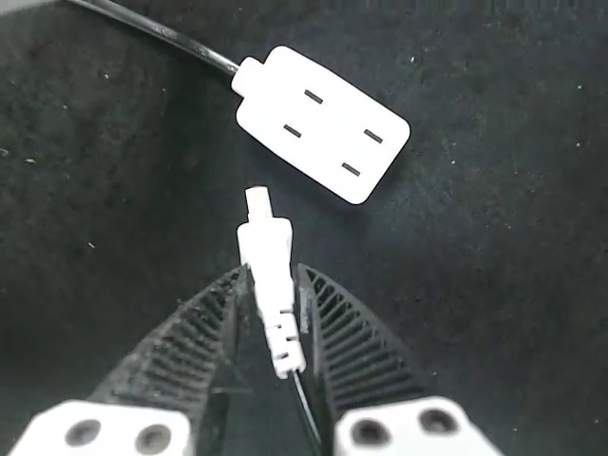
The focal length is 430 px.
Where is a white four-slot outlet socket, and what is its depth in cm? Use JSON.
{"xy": [323, 123], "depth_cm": 13.0}
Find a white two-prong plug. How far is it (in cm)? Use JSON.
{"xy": [268, 256], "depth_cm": 12.3}
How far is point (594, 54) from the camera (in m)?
0.144
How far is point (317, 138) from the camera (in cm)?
13.1
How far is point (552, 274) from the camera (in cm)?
15.7
